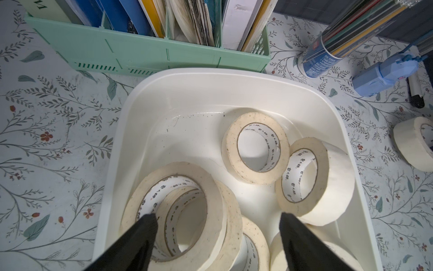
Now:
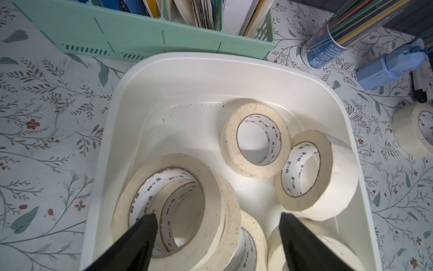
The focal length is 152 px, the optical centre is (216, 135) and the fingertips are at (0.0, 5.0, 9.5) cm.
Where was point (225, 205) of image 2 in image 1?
[226, 210]
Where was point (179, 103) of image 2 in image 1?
[182, 113]
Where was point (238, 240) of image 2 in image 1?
[240, 245]
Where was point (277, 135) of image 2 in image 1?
[277, 143]
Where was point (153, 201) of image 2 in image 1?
[158, 207]
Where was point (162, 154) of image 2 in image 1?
[167, 163]
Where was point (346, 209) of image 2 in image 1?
[344, 214]
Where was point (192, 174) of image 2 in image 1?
[194, 181]
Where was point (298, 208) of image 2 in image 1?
[298, 213]
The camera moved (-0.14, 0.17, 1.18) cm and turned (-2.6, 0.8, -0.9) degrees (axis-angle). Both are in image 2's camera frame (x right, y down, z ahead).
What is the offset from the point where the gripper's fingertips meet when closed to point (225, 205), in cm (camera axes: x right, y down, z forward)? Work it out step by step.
In image 1: (226, 210)
Lens distortion: small
Corrected for the turn = (226, 210) rotated by (2.6, -0.8, 0.9) degrees = (223, 202)
Parallax in y = 202 - 205 = -3 px, too small to triangulate
Estimated depth ≈ 18.2 cm
Right of the camera ≈ 1.1 cm
Down from the camera ≈ 7.8 cm
Offset = (right, down, depth) - fingertips = (1.1, 7.8, 18.2) - (0.0, 5.0, 9.5) = (1.1, 2.8, 8.7) cm
Between the fingers? no
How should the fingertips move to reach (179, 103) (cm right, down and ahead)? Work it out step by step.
In image 1: (182, 113)
Lens distortion: small
Corrected for the turn = (182, 113) rotated by (2.6, -0.8, 0.9) degrees = (180, 105)
Parallax in y = 105 - 103 = 2 px, too small to triangulate
Estimated depth ≈ 26.3 cm
Right of the camera ≈ -6.4 cm
Down from the camera ≈ -5.2 cm
Offset = (right, down, depth) - fingertips = (-6.4, -5.2, 26.3) - (0.0, 5.0, 9.5) = (-6.4, -10.2, 16.8) cm
Between the fingers? no
